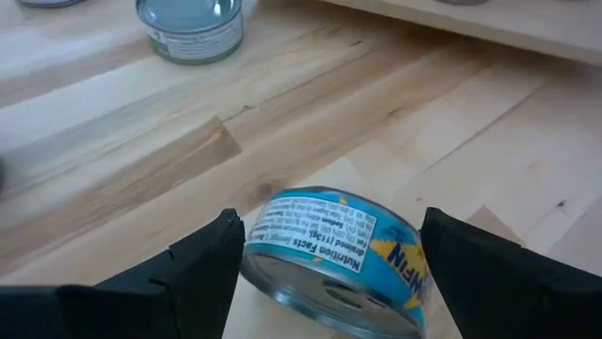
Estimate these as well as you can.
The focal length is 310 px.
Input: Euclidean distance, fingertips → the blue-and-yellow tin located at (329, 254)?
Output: The Euclidean distance from the gripper fingertips to the blue-and-yellow tin located at (329, 254) is 1.2 cm.
